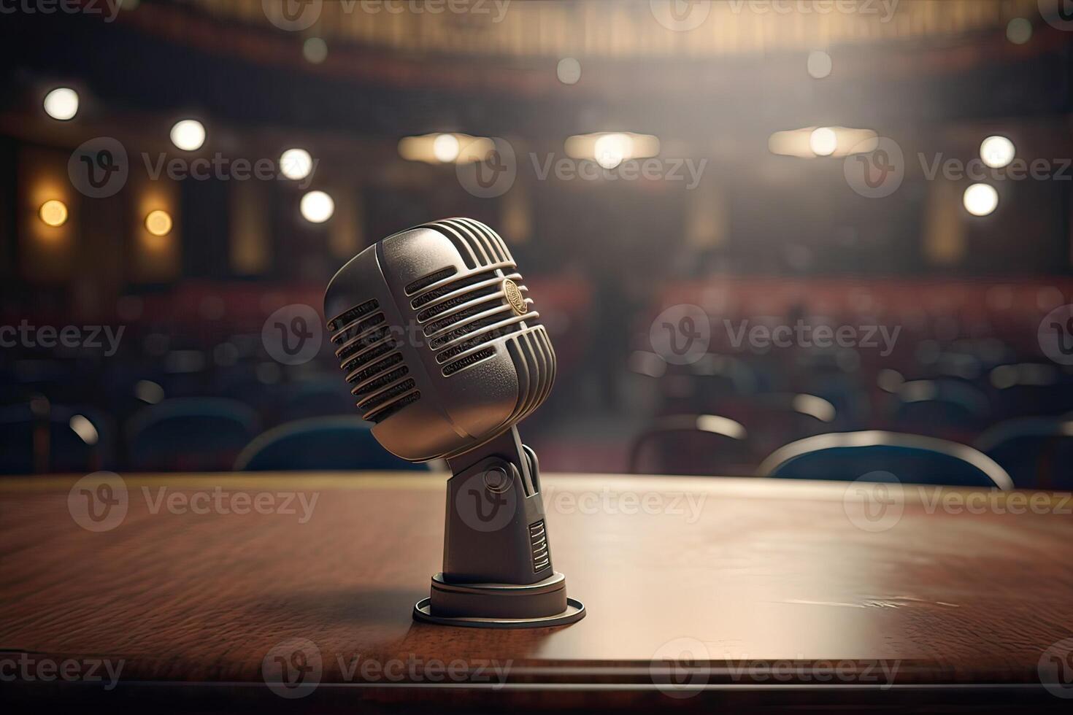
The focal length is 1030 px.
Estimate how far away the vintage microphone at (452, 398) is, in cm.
86.8
